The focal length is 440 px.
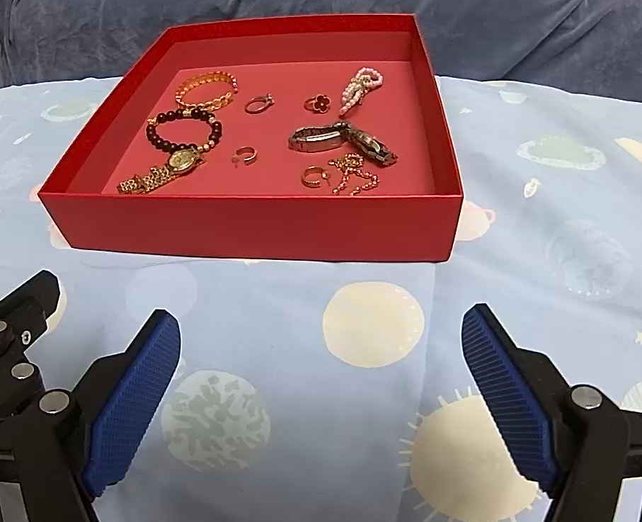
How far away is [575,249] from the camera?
0.227 metres

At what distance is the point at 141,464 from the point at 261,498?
0.058 meters

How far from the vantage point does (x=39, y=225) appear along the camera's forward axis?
275 millimetres

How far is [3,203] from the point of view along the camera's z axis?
293 millimetres

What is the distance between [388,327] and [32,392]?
0.539 feet

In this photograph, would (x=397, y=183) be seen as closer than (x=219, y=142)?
Yes

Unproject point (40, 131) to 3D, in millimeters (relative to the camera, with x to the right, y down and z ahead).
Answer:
(-281, -119, 356)

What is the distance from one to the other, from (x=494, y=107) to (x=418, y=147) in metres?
0.087

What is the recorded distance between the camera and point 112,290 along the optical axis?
0.781ft

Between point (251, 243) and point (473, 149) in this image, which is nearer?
point (251, 243)

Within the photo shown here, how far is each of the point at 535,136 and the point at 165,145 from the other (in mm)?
284

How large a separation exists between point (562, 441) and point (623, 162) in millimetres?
295

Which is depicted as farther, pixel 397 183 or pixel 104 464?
pixel 397 183

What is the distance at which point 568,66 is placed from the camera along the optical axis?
671 millimetres

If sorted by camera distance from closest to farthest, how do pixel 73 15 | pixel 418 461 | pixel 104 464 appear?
pixel 104 464
pixel 418 461
pixel 73 15

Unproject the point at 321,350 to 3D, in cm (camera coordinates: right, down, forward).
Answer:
(0.0, 4.4, 21.2)

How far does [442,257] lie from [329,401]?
99 millimetres

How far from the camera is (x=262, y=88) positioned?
0.364m

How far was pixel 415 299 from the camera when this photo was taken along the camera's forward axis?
8.83 inches

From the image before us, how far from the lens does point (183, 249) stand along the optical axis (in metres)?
0.246

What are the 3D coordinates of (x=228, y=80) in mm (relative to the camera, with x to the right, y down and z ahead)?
(-86, -165, 372)

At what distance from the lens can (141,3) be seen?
761mm

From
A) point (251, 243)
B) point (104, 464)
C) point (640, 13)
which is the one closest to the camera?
point (104, 464)
